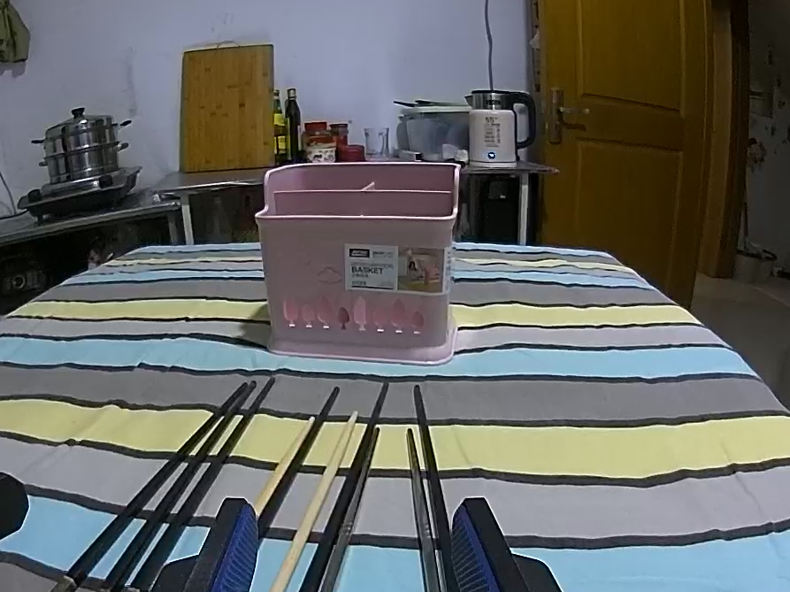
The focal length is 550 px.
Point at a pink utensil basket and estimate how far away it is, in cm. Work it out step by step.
Location: (356, 240)
Edges: (263, 260), (450, 264)
Size in the image = √((450 − 263)² + (264 − 260)²) = 187 px
Real size ≈ 13.8 cm
Distance from the camera = focal length × real size / size in the image = 550 × 13.8 / 187 = 40.6 cm
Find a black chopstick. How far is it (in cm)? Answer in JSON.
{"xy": [76, 576], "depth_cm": 22.1}
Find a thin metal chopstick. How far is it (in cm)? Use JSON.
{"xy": [415, 472], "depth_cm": 28.6}
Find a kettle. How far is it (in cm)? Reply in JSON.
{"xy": [494, 140], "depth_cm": 144.5}
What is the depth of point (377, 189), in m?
0.44
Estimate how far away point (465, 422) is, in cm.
32.8
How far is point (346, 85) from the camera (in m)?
1.70
